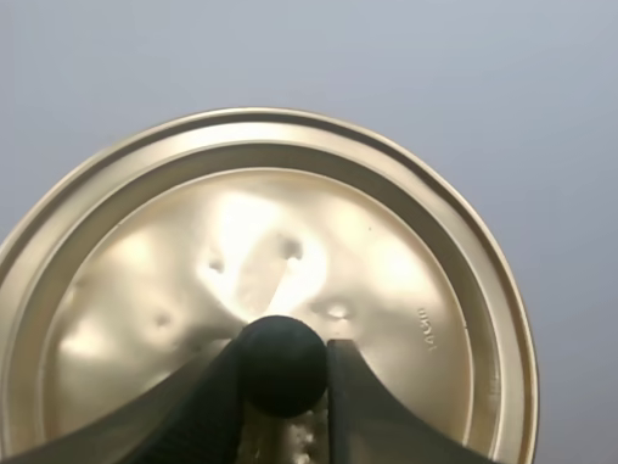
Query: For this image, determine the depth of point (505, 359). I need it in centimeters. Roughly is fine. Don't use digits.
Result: fifteen centimetres
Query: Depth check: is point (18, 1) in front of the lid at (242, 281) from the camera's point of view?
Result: no
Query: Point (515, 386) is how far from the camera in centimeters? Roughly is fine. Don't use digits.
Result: fourteen centimetres
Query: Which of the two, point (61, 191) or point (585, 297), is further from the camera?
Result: point (585, 297)
